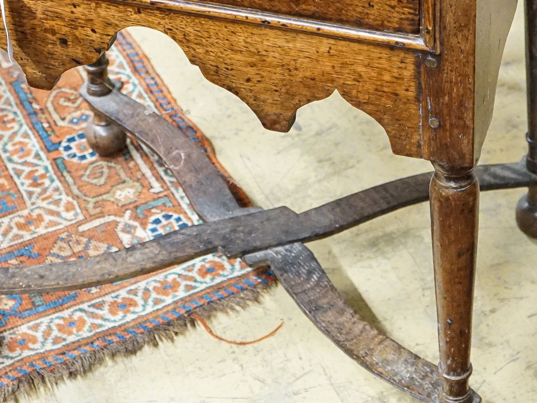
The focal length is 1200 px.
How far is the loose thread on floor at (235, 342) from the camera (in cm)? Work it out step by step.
Endpoints: (192, 316), (284, 323)
Actual size ≈ 14.9 cm
Size in pixels = √((284 − 192)² + (323 − 316)²) = 92 px
Depth = focal length × actual size / size in pixels = 1200 × 14.9 / 92 = 194.3 cm
